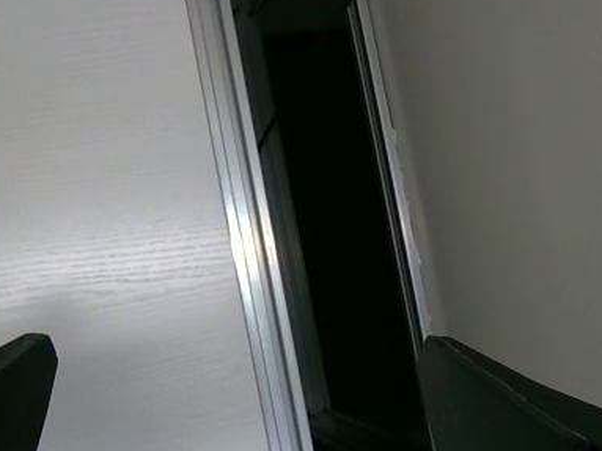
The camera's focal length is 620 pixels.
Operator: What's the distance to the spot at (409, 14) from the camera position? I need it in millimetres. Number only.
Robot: 600
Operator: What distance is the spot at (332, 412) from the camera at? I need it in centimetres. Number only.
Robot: 101.3
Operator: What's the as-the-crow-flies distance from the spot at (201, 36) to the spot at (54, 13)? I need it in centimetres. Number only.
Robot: 11.8
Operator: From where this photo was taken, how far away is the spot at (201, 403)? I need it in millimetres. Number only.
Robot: 467
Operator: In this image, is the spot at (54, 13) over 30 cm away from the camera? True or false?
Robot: True.
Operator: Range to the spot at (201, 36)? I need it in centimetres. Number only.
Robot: 51.5
